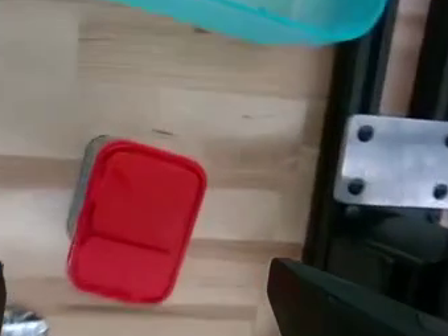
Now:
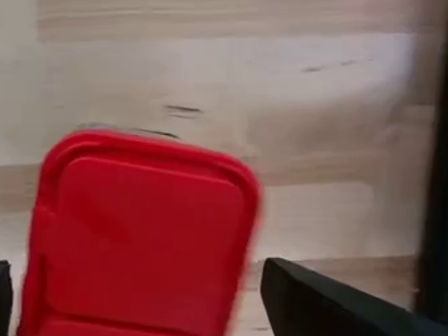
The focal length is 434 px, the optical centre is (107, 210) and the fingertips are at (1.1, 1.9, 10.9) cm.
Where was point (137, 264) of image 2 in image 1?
[142, 210]
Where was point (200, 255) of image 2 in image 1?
[174, 208]
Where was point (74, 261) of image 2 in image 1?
[110, 205]
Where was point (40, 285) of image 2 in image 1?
[89, 218]
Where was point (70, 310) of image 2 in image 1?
[105, 230]
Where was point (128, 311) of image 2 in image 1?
[134, 235]
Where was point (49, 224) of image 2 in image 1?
[99, 184]
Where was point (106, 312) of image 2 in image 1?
[122, 235]
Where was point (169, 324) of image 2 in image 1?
[154, 245]
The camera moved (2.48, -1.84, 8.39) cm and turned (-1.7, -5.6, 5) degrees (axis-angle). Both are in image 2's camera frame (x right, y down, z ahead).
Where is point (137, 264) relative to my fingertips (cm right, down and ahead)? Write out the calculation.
Match in image 1: (142, 210)
Lens distortion: small
With the camera's turn undone = (142, 210) rotated by (1.7, 5.6, -5) degrees = (184, 192)
Shift in y = 192 − 264 = -72 px
Pixels from centre = 192 − 210 = -18 px
Depth = (focal length × move down − pixels from centre × move ahead) ÷ shift = (434 × (-1.84) − (-18) × 8.39) ÷ (-72) = (-798.56 − (-151.02)) ÷ (-72) = -647.54 ÷ (-72) = 9.0 cm
Right of the camera = (x − centre x) × depth ÷ focal length = (137 − 107) × 9.0 ÷ 434 = 0.6 cm
Down from the camera = (y − centre y) × depth ÷ focal length = (264 − 210) × 9.0 ÷ 434 = 1.1 cm
From the fingertips = (right, down, depth) − fingertips = (0.6, 1.1, 9.0) − (1.1, 1.9, 10.9) = (-0.5, -0.8, -1.9) cm
Would closing now pinch that exact spot? maybe
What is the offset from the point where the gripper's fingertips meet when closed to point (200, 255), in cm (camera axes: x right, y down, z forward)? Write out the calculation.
Match in image 1: (174, 208)
Lens distortion: small
With the camera's turn undone = (174, 208) rotated by (1.7, 5.6, -5) degrees = (217, 187)
Shift in y = 187 − 255 = -68 px
Pixels from centre = 187 − 210 = -23 px
Depth = (focal length × move down − pixels from centre × move ahead) ÷ shift = (434 × (-1.84) − (-23) × 8.39) ÷ (-68) = (-798.56 − (-192.97)) ÷ (-68) = -605.59 ÷ (-68) = 8.9 cm
Right of the camera = (x − centre x) × depth ÷ focal length = (200 − 107) × 8.9 ÷ 434 = 1.9 cm
Down from the camera = (y − centre y) × depth ÷ focal length = (255 − 210) × 8.9 ÷ 434 = 0.9 cm
From the fingertips = (right, down, depth) − fingertips = (1.9, 0.9, 8.9) − (1.1, 1.9, 10.9) = (0.8, -1.0, -2.0) cm
Would closing now pinch that exact spot? maybe
